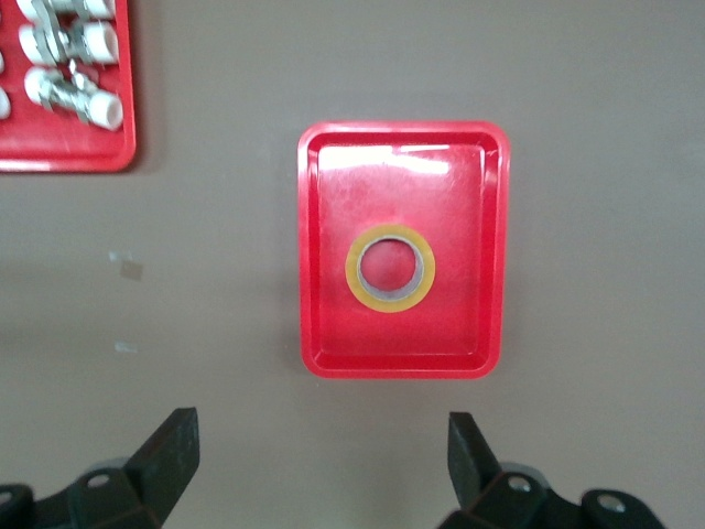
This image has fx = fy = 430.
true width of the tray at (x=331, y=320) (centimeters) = 26.4
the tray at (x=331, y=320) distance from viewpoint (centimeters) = 58.9
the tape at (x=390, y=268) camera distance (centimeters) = 57.9
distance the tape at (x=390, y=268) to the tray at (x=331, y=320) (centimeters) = 10.9
